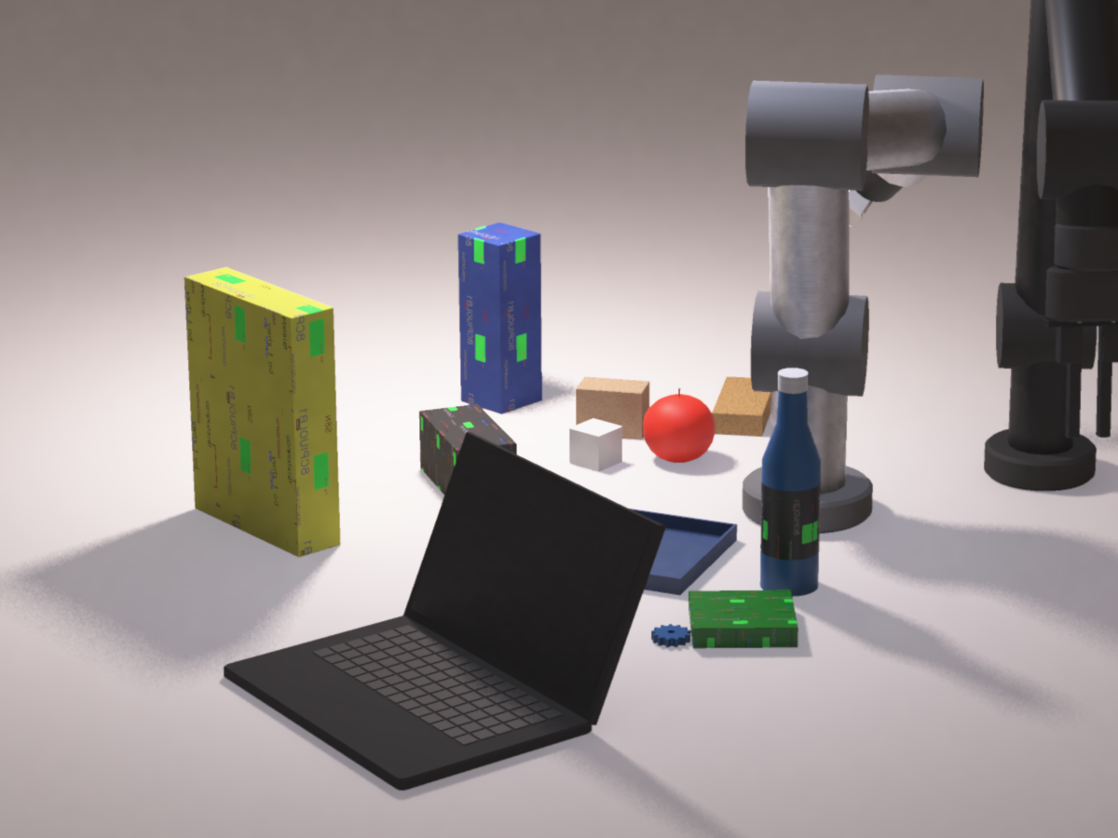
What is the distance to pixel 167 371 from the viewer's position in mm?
4065

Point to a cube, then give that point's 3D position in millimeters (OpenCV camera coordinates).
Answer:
(595, 445), at (41, 30, 3715)

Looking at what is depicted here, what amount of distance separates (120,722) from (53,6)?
3162 mm

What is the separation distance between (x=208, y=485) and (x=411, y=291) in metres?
0.837

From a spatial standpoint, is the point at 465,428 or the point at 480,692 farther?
the point at 465,428

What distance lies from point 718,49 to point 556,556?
265.8 centimetres

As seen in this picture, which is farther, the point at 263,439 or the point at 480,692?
the point at 263,439

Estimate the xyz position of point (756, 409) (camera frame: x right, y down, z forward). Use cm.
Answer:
(22.9, -1.1, 384.0)

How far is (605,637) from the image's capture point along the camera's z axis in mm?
3071

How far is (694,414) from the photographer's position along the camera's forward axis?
3.713 metres

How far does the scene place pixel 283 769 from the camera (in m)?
2.999

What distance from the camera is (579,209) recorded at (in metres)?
4.743

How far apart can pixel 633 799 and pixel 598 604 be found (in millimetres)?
225

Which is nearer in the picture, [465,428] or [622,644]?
[622,644]

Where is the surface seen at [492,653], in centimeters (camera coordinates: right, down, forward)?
(-6.4, 22.6, 319.0)

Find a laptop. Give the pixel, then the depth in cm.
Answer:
[478,630], 321.3 cm

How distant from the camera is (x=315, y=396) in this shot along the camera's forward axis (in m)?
3.444

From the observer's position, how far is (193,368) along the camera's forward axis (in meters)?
3.561

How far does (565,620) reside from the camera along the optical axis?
3.119 m
